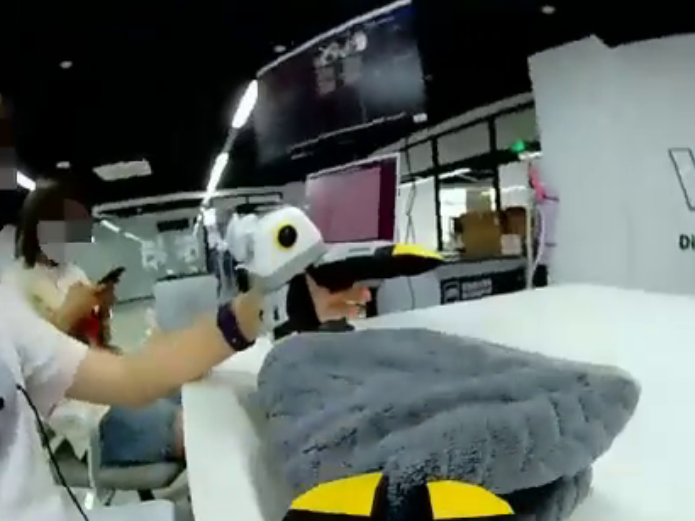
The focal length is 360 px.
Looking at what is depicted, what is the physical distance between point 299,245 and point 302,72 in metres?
0.787

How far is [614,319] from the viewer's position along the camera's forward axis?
0.539m

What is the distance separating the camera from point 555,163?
240.2 centimetres

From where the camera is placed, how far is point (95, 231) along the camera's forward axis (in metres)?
4.824

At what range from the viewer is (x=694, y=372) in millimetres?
261

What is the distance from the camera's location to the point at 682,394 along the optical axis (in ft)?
0.733

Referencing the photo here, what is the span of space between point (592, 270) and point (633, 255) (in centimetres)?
35.3

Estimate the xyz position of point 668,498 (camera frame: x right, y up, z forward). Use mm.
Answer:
(191, -136, 113)

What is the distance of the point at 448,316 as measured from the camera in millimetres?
693

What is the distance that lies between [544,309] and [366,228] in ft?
1.535

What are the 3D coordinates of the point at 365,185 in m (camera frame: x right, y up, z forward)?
(0.043, 0.193, 0.917)

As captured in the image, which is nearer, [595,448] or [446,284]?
[595,448]

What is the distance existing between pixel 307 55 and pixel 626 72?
2.483 meters

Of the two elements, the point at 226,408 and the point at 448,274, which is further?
the point at 448,274

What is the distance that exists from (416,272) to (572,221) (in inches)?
101.91

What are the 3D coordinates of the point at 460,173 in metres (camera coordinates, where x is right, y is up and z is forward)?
(1.350, 1.096, 4.205)

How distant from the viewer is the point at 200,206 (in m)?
5.562

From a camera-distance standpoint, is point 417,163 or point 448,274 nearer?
point 448,274

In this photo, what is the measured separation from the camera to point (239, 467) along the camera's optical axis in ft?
0.750

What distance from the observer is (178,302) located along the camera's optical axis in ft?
9.341

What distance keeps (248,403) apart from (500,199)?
386.0 cm

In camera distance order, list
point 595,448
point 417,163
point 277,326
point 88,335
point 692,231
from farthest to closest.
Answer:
point 417,163, point 692,231, point 88,335, point 277,326, point 595,448

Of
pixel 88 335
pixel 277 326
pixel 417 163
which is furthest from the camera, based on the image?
pixel 417 163
